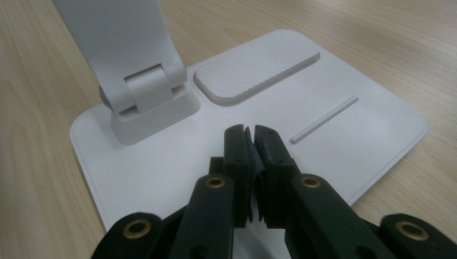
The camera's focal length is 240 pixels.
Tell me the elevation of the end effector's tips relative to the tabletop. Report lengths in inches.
0.8 inches
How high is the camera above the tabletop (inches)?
4.5 inches
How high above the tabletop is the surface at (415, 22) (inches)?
0.0 inches
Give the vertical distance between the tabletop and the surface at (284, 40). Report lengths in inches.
0.9 inches
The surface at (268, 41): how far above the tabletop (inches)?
0.9 inches
